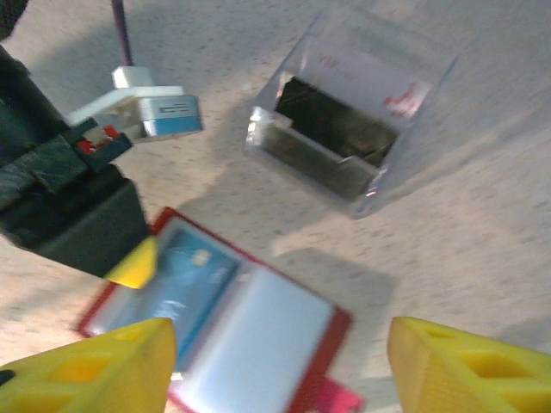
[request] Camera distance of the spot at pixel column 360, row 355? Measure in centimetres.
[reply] The camera is 21.7 centimetres from the spot at pixel column 360, row 355.
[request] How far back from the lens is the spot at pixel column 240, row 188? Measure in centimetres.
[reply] About 26.3 centimetres.
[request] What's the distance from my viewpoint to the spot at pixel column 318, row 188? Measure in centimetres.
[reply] About 25.5 centimetres.
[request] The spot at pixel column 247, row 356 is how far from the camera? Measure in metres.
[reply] 0.209 metres, roughly.
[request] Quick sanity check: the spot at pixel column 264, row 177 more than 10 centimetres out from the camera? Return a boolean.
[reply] true
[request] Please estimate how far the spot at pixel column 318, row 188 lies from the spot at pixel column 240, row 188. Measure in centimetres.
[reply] Around 6.0 centimetres, point to point.
